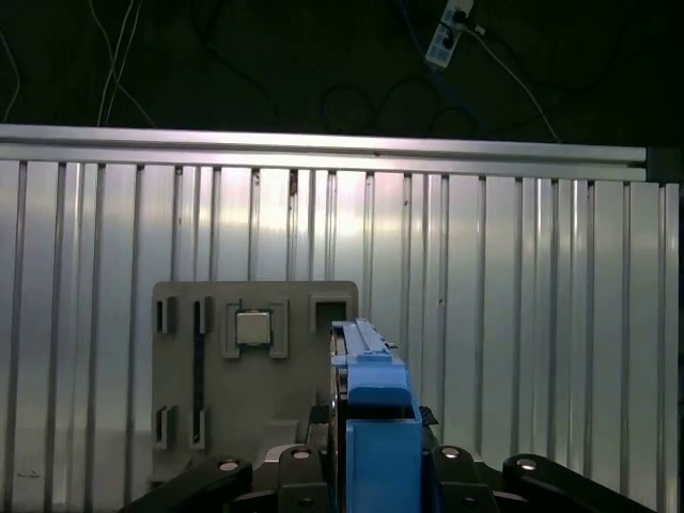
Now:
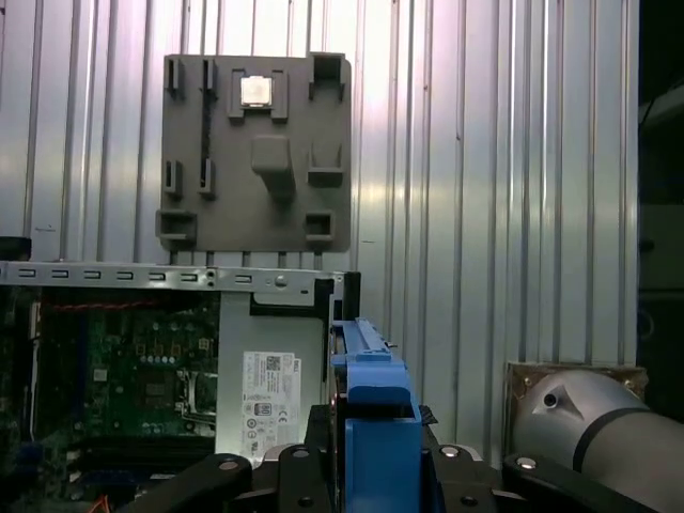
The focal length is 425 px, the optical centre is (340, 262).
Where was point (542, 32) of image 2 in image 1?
[570, 238]
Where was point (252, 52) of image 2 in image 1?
[249, 277]
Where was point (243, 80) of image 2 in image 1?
[238, 315]
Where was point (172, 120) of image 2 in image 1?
[162, 358]
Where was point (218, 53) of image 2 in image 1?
[212, 280]
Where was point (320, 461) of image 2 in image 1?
on the gripper
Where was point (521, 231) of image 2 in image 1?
hidden
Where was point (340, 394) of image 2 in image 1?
on the gripper
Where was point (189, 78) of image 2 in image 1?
[180, 311]
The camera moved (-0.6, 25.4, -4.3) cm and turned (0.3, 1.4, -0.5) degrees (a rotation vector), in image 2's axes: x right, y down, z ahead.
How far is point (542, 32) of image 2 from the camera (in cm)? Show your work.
Same point in image 1: (570, 238)
Lens distortion: small
Corrected for the turn = (570, 238) rotated by (-0.3, -1.4, 0.5) degrees = (557, 242)
Disparity in y = 242 - 32 = 210 px
Pixels from centre = 242 - 262 = -20 px
Depth = (focal length * move down - pixels from centre * move ahead) / disparity = (425 * 25.4 - (-20) * (-4.3)) / 210 = (10795 - 86) / 210 = 10709 / 210 = 51.0 cm
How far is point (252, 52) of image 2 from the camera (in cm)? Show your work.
Same point in image 1: (249, 277)
Lens distortion: small
Corrected for the turn = (249, 277) rotated by (-0.3, -1.4, 0.5) degrees = (238, 278)
Disparity in y = 278 - 52 = 226 px
Pixels from centre = 278 - 262 = 16 px
Depth = (focal length * move down - pixels from centre * move ahead) / disparity = (425 * 25.4 - 16 * (-4.3)) / 226 = (10795 - (-68.8)) / 226 = 10863.8 / 226 = 48.1 cm
